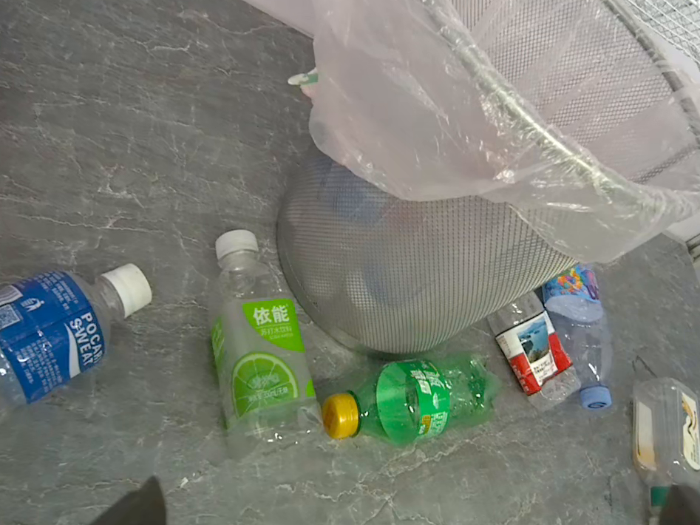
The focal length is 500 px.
(1) Which side of the lime-label bottle at (259, 349) would I tap, right or left as seen in the image, to move it farther from the green bottle at (416, 398)?
[A] left
[B] right
Solution: B
(2) To push the green bottle at (416, 398) away from the lime-label bottle at (259, 349), should I put my hand on the left or right side of the green bottle at (416, 398), as seen from the camera?
[A] left
[B] right
Solution: A
